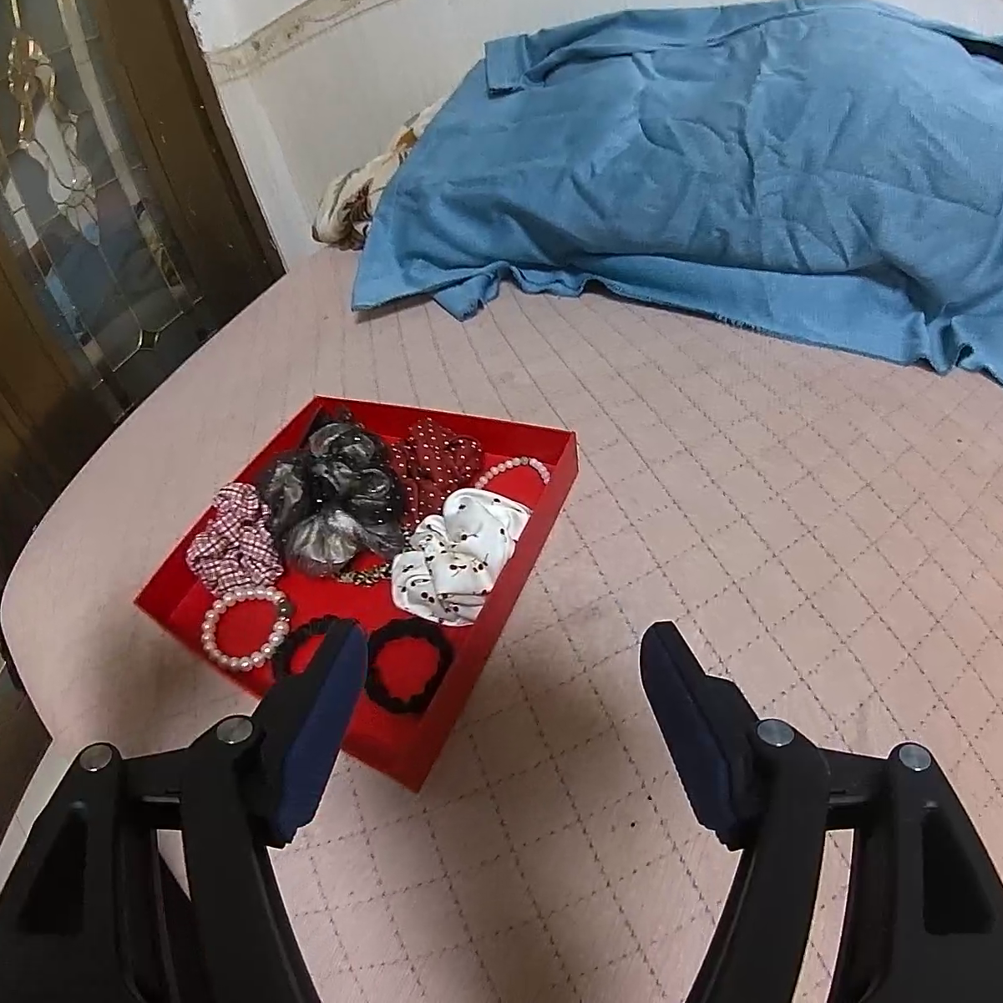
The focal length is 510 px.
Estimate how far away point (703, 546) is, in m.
0.293
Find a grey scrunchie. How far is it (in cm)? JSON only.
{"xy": [334, 494], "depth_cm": 29.7}
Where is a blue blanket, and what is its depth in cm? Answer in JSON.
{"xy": [760, 166], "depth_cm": 37.6}
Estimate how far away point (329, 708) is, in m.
0.087
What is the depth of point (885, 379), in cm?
35.6
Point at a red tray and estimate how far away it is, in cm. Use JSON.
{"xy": [516, 578], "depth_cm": 28.5}
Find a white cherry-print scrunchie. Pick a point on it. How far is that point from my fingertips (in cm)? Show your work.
Where the fingertips would meet: pixel (506, 636), depth: about 12.9 cm
White cherry-print scrunchie: pixel (462, 553), depth: about 26.3 cm
Forward = object depth - fingertip depth = 26.3 - 12.9 = 13.4 cm
Right of the fingertips: about -2.2 cm
Down from the fingertips: about -0.6 cm
Straight-line distance = sqrt(forward^2 + right^2 + down^2) = sqrt(13.4^2 + (-2.2)^2 + (-0.6)^2) = 13.6 cm
